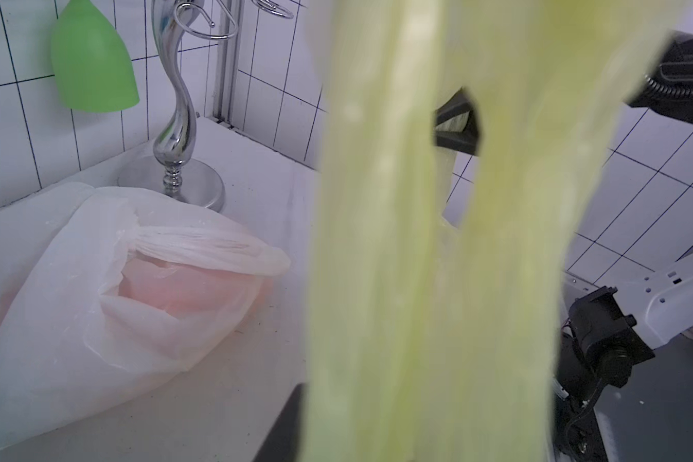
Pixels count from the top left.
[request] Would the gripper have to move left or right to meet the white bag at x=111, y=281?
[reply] Left, judging by the image.
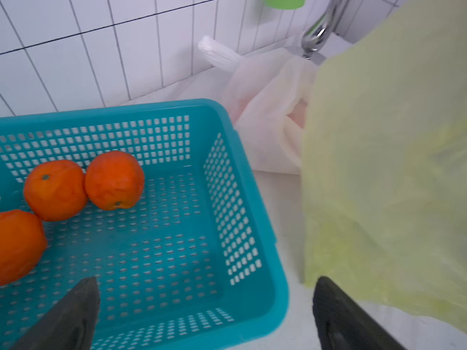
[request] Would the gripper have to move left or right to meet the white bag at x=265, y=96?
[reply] Right, judging by the image.
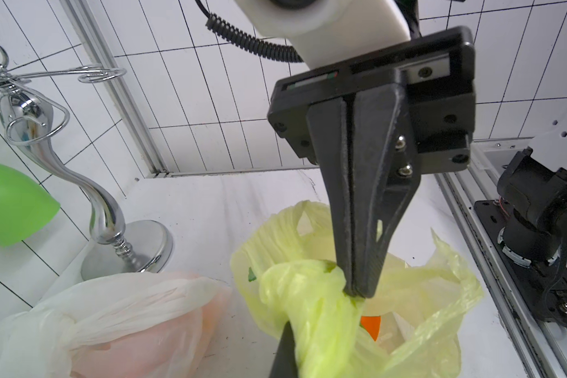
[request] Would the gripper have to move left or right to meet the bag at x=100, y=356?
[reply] Left, judging by the image.
